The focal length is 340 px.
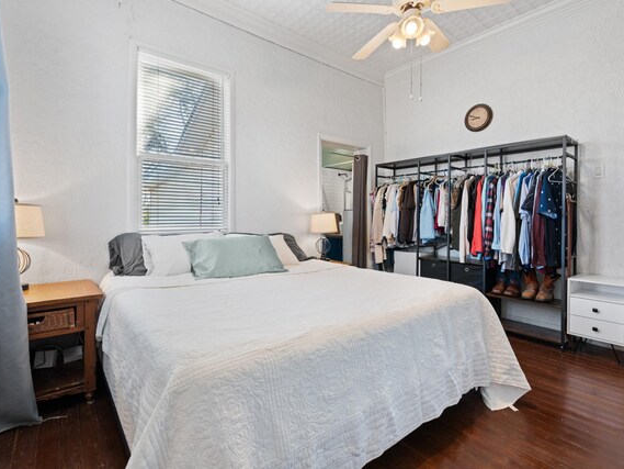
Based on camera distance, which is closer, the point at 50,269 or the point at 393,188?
the point at 50,269

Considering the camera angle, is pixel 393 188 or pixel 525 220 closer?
pixel 525 220

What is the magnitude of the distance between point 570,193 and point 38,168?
13.9ft

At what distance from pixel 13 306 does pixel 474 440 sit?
91.3 inches

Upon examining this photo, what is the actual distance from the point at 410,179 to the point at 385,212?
1.76 feet

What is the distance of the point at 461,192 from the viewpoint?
346 centimetres

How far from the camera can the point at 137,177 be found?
2725 millimetres

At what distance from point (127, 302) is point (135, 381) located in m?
0.58

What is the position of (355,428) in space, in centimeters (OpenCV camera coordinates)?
(16, 71, 124)

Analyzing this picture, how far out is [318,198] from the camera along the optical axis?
394 cm

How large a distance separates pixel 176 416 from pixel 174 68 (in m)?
2.95

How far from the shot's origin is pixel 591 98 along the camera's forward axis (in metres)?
3.00

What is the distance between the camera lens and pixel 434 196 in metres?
3.71

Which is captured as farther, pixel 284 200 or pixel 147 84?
pixel 284 200

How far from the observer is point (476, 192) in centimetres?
333

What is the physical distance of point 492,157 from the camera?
369 cm

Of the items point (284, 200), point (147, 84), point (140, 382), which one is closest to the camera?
point (140, 382)

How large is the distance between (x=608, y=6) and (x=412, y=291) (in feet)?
10.4

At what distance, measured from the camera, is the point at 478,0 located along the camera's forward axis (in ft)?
6.77

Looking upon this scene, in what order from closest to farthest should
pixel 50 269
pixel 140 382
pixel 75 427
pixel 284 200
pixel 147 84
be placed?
1. pixel 140 382
2. pixel 75 427
3. pixel 50 269
4. pixel 147 84
5. pixel 284 200

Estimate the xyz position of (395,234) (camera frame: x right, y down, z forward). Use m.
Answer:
(0.98, 0.00, 3.96)

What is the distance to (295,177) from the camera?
12.2 ft

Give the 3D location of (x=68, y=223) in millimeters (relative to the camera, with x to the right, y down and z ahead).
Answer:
(-1770, -80, 2422)
